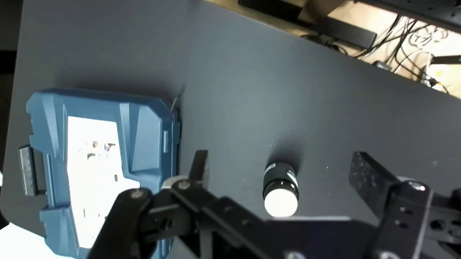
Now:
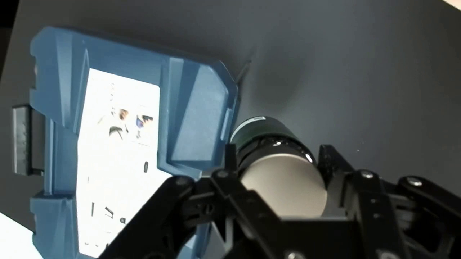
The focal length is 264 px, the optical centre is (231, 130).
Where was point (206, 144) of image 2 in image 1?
[153, 157]
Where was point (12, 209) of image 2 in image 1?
[27, 223]
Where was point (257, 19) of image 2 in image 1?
[181, 65]
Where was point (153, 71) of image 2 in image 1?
[110, 113]
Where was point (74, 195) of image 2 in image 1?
[70, 205]
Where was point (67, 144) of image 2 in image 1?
[60, 169]
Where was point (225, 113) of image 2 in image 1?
[163, 134]
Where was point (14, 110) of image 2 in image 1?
[20, 150]
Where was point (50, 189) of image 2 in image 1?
[52, 202]
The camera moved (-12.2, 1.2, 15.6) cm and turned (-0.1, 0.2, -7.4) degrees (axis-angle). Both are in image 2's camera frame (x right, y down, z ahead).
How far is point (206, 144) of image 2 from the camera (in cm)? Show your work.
Same point in image 1: (153, 157)
Lens distortion: small
Without the rotation = (153, 157) rotated by (0.1, -0.2, 7.4) degrees = (149, 146)
Parallax in x = 149 − 206 = -57 px
Pixels from centre = 149 − 231 = -82 px
Depth = (focal length × move right − pixels from centre × move ahead) / parallax = (264 × (-12.2) − (-82) × 15.6) / (-57) = (-3220.8 − (-1279.2)) / (-57) = -1941.6 / (-57) = 34.1 cm
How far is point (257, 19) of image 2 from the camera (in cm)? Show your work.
Same point in image 1: (181, 65)
Lens distortion: small
Without the rotation = (181, 65) rotated by (0.1, -0.2, 7.4) degrees = (189, 59)
Parallax in x = 189 − 257 = -68 px
Pixels from centre = 189 − 231 = -42 px
Depth = (focal length × move right − pixels from centre × move ahead) / parallax = (264 × (-12.2) − (-42) × 15.6) / (-68) = (-3220.8 − (-655.2)) / (-68) = -2565.6 / (-68) = 37.7 cm
